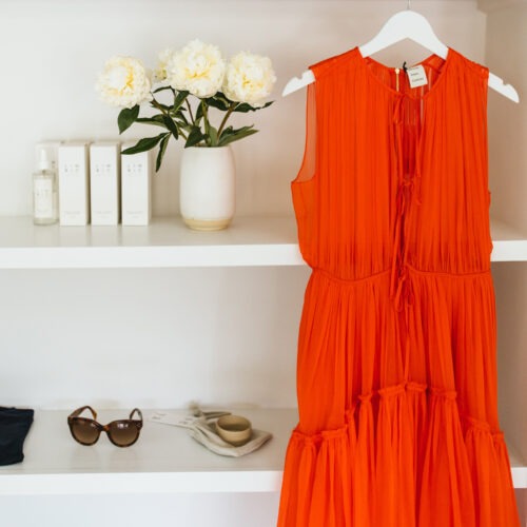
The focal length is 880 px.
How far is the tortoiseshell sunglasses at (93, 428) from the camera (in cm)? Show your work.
Edge pixels: (67, 422), (143, 425)
True span ≈ 15.1 cm
Span in the image = √((143 - 67)² + (425 - 422)²) = 76 px
Depth = focal length · true span / span in the image = 880 · 15.1 / 76 = 174.8 cm
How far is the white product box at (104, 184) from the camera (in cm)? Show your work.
Edge pixels: (104, 141), (104, 225)
True span ≈ 16.6 cm
Span in the image = 225 - 141 = 84 px
Depth = focal length · true span / span in the image = 880 · 16.6 / 84 = 173.9 cm
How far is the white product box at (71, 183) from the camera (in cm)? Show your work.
Edge pixels: (72, 142), (74, 225)
True span ≈ 16.4 cm
Span in the image = √((74 - 72)² + (225 - 142)²) = 83 px
Depth = focal length · true span / span in the image = 880 · 16.4 / 83 = 173.9 cm
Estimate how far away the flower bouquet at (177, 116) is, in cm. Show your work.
Edge pixels: (117, 123), (273, 68)
True span ≈ 29.8 cm
Span in the image = √((273 - 117)² + (123 - 68)²) = 165 px
Depth = focal length · true span / span in the image = 880 · 29.8 / 165 = 158.9 cm
